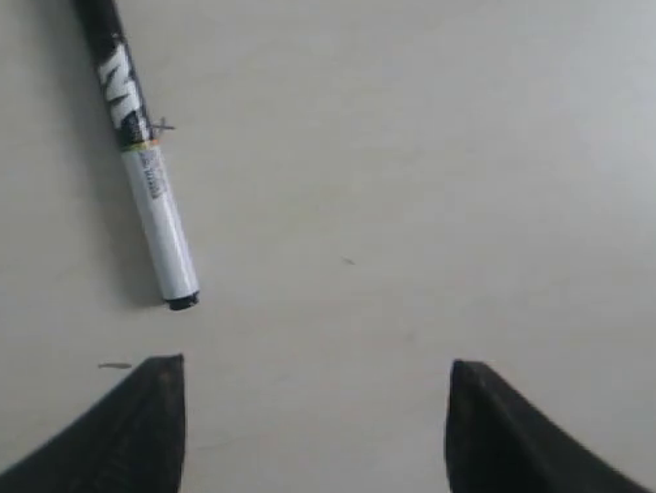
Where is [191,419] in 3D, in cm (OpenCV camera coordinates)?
(-6.2, 7.8, 29.3)

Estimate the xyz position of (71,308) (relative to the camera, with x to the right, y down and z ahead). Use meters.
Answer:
(-0.107, 0.026, 0.268)

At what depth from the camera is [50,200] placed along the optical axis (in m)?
0.259

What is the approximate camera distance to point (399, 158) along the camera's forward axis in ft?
1.009

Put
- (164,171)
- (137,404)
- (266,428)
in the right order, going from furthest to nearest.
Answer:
(266,428), (164,171), (137,404)

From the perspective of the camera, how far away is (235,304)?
29.1 centimetres

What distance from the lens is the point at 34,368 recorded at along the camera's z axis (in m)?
0.267

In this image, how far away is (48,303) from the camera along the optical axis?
265 millimetres

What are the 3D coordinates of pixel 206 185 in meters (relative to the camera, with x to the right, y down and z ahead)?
(-0.053, -0.027, 0.279)

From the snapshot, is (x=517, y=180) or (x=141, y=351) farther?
(x=517, y=180)

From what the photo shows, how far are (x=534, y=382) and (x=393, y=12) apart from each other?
20.7cm

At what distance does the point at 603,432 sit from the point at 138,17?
32.8 cm

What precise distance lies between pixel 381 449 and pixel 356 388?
1.45 inches

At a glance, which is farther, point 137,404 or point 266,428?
point 266,428

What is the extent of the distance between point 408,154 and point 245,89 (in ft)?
0.276

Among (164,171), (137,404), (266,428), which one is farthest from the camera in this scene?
(266,428)

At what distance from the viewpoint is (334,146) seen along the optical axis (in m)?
0.296

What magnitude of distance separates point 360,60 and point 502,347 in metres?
0.166

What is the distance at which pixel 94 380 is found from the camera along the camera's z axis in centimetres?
27.6

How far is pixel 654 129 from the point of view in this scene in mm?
353

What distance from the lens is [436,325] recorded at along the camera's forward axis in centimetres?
32.7

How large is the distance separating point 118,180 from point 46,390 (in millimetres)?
93

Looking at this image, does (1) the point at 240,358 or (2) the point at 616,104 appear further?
(2) the point at 616,104
